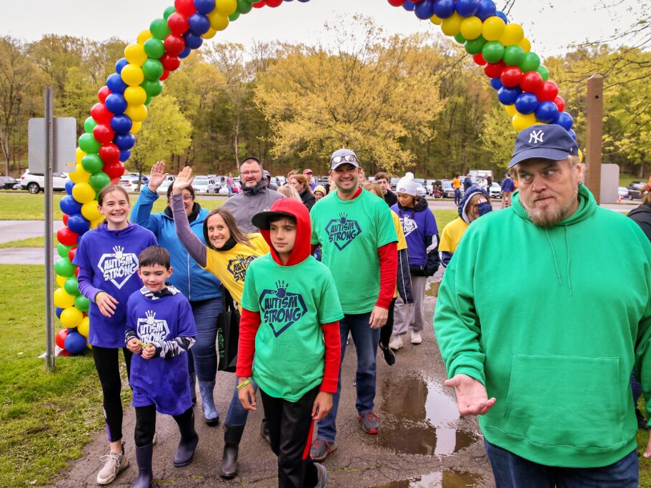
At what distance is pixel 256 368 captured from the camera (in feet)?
9.81

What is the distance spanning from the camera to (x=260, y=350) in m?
2.95

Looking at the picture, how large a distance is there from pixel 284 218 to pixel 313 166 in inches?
1951

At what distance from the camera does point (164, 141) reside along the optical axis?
1683 inches

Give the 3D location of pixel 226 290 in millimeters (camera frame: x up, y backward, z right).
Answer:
(-376, -4048, -797)

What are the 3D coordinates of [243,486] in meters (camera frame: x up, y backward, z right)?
(-1.66, -3.41, -0.56)

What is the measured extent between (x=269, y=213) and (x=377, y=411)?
8.53 ft

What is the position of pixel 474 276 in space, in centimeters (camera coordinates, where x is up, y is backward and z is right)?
(-13, -202, 61)

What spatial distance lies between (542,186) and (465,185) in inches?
600

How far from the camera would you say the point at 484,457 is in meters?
3.81

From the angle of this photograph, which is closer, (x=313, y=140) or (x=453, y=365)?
(x=453, y=365)

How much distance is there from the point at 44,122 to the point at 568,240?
17.9 feet

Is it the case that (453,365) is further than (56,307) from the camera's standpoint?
No

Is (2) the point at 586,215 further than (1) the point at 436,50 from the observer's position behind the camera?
No

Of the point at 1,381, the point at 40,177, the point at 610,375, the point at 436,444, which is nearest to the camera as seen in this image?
the point at 610,375

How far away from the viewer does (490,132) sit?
4142 cm

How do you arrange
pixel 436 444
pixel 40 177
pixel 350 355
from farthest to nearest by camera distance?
pixel 40 177
pixel 350 355
pixel 436 444

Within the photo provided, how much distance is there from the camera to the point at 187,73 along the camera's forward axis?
5364 centimetres

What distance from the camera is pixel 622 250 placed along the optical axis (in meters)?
1.84

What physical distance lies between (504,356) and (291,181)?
6035 mm

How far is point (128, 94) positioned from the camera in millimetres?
6143

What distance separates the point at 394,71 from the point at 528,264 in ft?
83.4

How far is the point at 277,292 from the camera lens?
2913 millimetres
